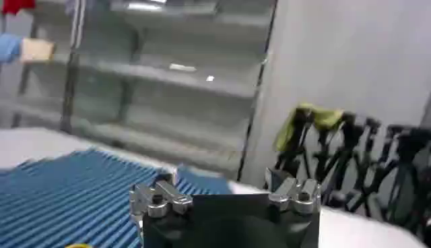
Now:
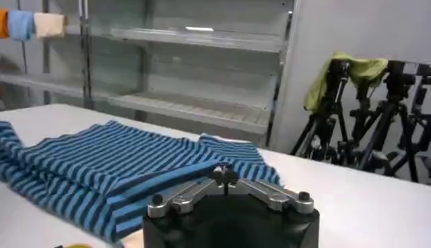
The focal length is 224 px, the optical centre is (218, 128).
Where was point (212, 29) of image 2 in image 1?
[194, 71]
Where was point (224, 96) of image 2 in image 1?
[201, 132]
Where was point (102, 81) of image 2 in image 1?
[82, 109]
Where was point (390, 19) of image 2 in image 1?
[344, 79]
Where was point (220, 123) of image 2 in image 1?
[195, 157]
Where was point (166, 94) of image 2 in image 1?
[145, 125]
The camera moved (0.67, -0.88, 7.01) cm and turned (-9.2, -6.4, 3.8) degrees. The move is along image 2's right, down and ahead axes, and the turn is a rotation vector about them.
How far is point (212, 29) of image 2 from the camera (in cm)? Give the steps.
Same point in image 1: (194, 71)
Lens distortion: small
With the camera's turn undone = (194, 71) rotated by (9.2, 6.4, -3.8) degrees = (213, 32)
Shift in y = 32 - 29 = 3 px, too small to triangulate
Depth by eye: about 137.3 cm
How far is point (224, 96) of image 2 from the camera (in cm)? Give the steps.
Same point in image 1: (201, 132)
Lens distortion: small
With the camera's turn undone = (201, 132) rotated by (9.2, 6.4, -3.8) degrees = (225, 96)
Shift in x = 225 - 224 = 1 px, too small to triangulate
Depth by eye: about 142.5 cm
